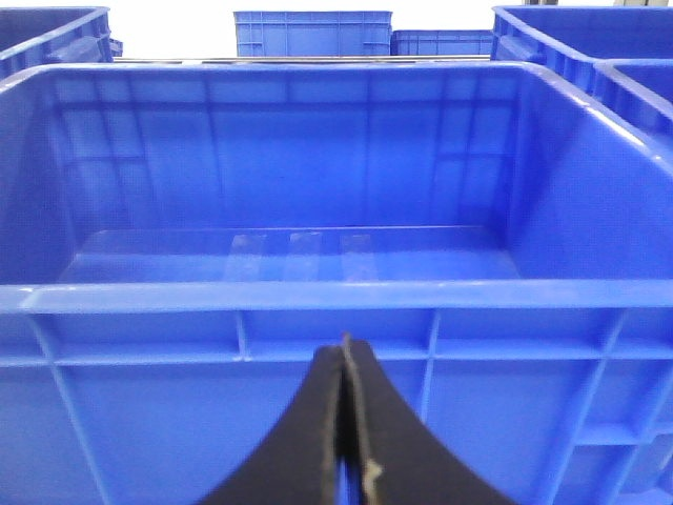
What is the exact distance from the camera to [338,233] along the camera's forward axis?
0.480 metres

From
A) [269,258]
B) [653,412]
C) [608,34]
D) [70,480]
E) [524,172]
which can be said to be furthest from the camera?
[608,34]

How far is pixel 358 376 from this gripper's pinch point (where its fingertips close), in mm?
23

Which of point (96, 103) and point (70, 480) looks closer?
point (70, 480)

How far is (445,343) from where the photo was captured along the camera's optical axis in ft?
0.590

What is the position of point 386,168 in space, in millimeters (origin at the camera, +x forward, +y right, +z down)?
(456, 40, -65)

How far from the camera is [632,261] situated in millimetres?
278

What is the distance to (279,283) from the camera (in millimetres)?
172

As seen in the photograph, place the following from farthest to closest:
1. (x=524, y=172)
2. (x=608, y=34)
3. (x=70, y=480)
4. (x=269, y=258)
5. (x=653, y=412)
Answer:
(x=608, y=34)
(x=269, y=258)
(x=524, y=172)
(x=70, y=480)
(x=653, y=412)

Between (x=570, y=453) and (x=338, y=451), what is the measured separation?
0.163 meters

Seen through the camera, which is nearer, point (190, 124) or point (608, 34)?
point (190, 124)

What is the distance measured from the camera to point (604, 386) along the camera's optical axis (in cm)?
19.2

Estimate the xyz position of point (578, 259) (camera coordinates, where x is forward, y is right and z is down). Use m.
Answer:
(0.332, 0.152, 0.011)

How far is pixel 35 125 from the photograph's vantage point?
399mm

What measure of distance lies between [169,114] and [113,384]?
293 mm

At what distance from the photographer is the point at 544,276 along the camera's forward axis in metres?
0.383

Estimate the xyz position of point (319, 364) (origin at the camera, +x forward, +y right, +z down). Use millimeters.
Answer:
(102, -4, 24)

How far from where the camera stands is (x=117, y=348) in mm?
179

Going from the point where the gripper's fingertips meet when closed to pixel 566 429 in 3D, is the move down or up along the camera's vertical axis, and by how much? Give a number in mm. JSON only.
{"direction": "down", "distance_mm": 42}

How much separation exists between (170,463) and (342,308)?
0.371 feet

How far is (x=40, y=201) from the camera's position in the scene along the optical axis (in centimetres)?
40.7

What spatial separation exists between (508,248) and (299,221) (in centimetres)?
19.0

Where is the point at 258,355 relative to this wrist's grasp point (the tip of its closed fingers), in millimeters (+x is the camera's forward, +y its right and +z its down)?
(62, -29, 7)

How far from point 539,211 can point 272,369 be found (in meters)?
0.275

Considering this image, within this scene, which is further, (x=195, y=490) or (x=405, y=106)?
(x=405, y=106)

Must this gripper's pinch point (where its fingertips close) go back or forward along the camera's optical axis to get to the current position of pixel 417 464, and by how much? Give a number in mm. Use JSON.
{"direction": "back", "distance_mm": 47}

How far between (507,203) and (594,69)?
12.3cm
